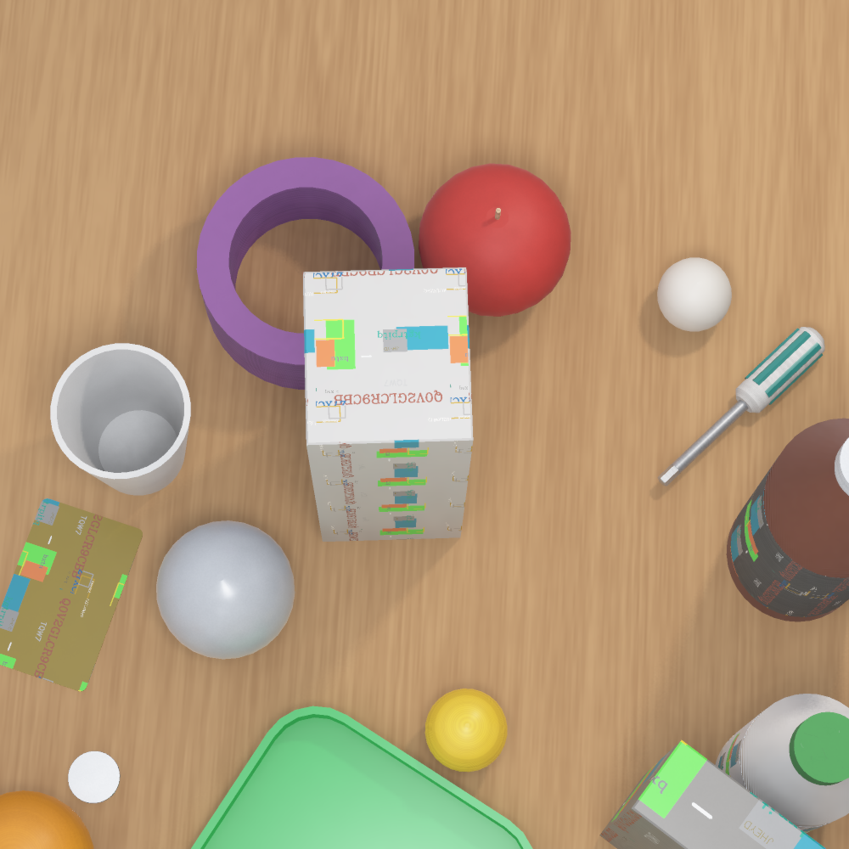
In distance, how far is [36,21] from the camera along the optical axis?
122.8 centimetres

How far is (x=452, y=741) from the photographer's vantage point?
43.35 inches

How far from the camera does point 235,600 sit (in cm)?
108.9

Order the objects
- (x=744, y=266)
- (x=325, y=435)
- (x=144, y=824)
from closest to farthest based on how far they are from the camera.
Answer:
(x=325, y=435) < (x=144, y=824) < (x=744, y=266)

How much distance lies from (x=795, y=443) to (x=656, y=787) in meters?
0.17

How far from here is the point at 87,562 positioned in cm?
115.7

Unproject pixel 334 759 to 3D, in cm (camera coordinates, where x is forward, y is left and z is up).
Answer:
(113.3, 4.4, -16.3)

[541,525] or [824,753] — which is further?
[541,525]

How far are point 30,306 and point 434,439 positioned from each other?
12.42 inches

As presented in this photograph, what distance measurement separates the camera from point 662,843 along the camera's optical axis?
1.00m

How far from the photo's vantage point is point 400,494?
1.06 m

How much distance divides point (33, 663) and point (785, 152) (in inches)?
18.40

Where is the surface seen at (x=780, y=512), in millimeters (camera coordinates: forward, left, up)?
(1018, -156, -39)

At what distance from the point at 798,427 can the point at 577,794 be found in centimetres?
21.8

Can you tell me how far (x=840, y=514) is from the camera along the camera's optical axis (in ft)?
3.25

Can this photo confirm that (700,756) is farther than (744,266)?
No

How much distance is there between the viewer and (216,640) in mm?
1097
